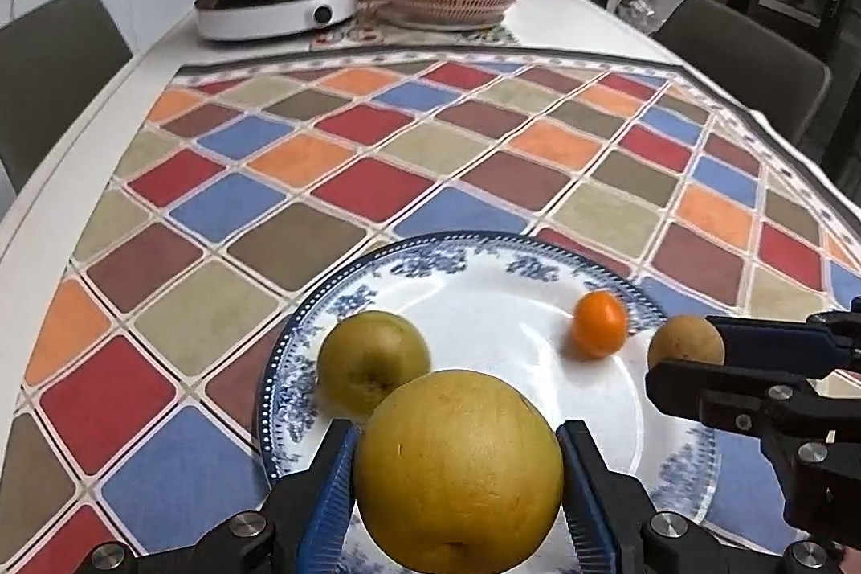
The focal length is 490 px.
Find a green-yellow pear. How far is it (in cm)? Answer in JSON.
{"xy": [373, 359], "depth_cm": 19.5}
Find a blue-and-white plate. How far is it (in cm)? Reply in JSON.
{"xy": [512, 275], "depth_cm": 28.2}
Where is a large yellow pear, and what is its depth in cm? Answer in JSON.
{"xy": [459, 472], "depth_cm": 9.2}
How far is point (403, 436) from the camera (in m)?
0.098
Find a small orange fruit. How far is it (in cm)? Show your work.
Position in the image: (600, 325)
Opposite edges: (599, 290), (599, 357)
Apparent size = 357 - 290 = 67 px
Actual size ≈ 3.4 cm
Distance = focal length * actual size / apparent size = 490 * 3.4 / 67 = 24.9 cm
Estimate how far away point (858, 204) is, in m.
1.103
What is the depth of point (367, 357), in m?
0.195
